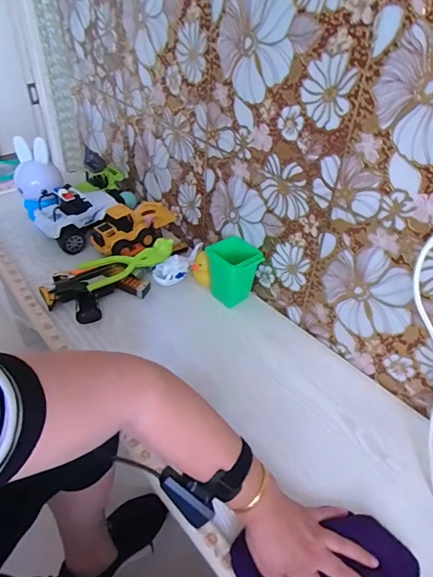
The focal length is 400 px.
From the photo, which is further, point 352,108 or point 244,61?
point 244,61

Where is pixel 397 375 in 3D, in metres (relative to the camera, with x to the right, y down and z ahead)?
(0.294, 0.141, 0.650)

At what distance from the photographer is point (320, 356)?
0.739m

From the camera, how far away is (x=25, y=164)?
92.9cm

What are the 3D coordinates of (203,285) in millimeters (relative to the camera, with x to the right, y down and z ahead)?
(-29, -6, 863)

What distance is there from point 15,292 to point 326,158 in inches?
25.43

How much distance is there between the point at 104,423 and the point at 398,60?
0.504 m

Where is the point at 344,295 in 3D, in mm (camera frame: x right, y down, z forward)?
(212, 12, 666)

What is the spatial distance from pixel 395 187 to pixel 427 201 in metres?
0.046

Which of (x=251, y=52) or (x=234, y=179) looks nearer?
(x=251, y=52)

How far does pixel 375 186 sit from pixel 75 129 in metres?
0.958

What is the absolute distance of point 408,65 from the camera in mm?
461

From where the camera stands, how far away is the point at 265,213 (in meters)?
0.733

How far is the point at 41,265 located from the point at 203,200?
400mm

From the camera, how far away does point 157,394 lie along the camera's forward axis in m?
0.379

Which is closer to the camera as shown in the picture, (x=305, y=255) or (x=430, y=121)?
(x=430, y=121)

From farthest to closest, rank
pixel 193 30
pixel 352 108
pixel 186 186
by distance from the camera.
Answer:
1. pixel 186 186
2. pixel 193 30
3. pixel 352 108

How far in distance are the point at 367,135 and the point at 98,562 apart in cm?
78.2

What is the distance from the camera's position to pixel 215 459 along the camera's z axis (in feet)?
1.342

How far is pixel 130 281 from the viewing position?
0.825 m

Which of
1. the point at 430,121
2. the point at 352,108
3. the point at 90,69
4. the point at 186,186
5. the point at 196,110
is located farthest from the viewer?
the point at 90,69

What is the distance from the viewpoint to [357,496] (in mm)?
554

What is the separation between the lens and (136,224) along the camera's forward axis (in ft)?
3.044
